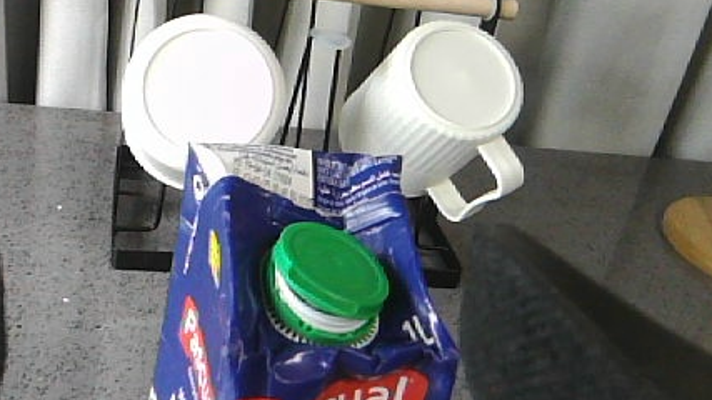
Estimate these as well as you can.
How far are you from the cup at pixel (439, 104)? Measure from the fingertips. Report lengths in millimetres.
351 millimetres.

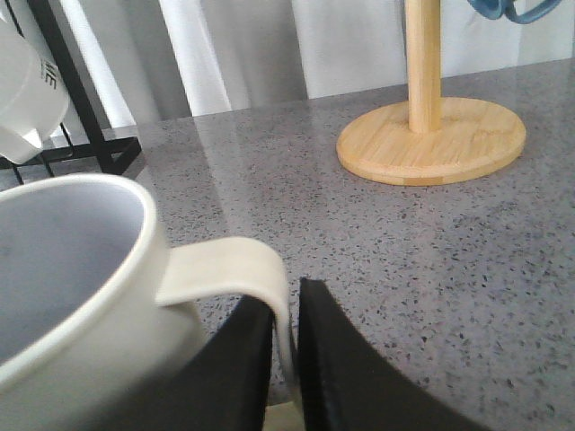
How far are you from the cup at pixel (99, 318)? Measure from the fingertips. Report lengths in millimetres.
57 millimetres.

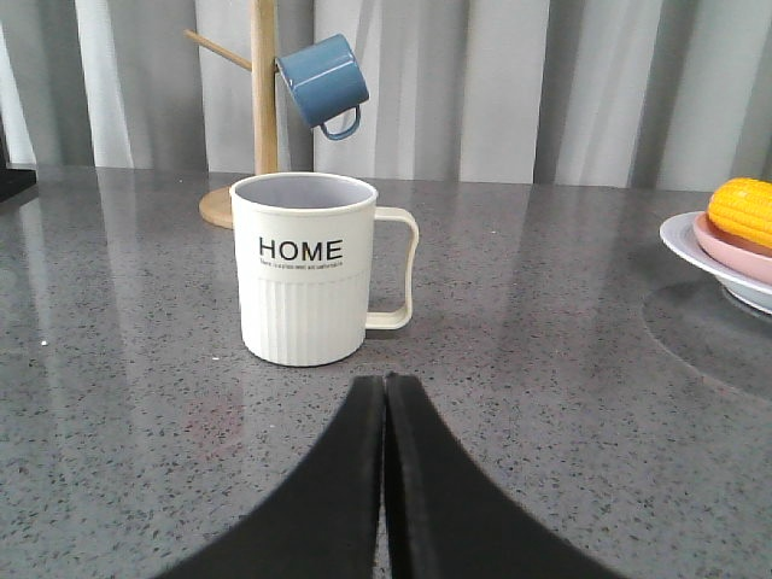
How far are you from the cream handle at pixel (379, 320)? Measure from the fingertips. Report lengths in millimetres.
252 millimetres.

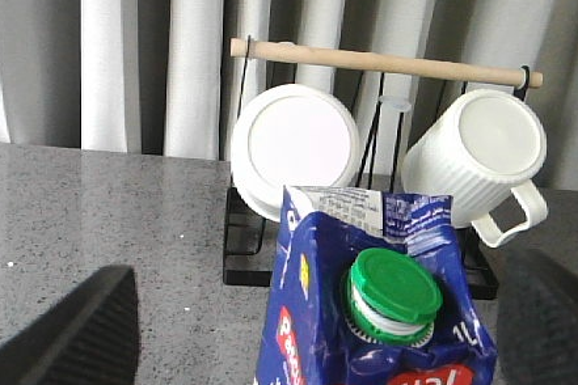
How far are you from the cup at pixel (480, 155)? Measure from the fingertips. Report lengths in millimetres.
350 millimetres.

